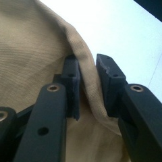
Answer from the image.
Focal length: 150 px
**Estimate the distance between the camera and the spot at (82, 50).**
It's about 11.4 centimetres away.

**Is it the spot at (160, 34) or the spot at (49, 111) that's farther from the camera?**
The spot at (160, 34) sits farther back.

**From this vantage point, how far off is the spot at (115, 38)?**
It's 26.8 centimetres away.

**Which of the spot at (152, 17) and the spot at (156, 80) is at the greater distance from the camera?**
That would be the spot at (152, 17).

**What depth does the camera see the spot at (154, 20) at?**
Estimated at 36.3 centimetres.

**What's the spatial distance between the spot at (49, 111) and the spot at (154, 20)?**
I'd say 39.3 centimetres.

